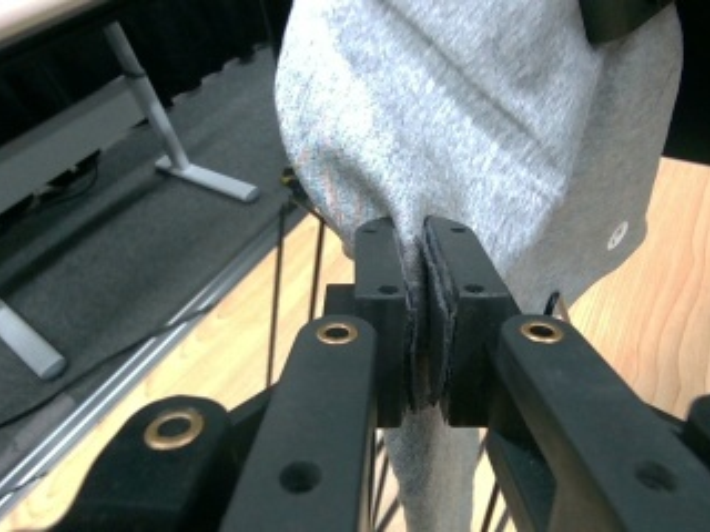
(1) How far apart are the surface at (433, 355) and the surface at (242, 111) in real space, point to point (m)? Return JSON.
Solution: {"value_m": 2.2}
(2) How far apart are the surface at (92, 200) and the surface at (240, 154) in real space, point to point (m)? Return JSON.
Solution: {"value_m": 0.6}
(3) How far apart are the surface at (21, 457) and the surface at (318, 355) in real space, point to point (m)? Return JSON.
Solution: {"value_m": 1.4}
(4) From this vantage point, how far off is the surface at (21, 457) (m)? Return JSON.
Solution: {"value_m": 1.1}
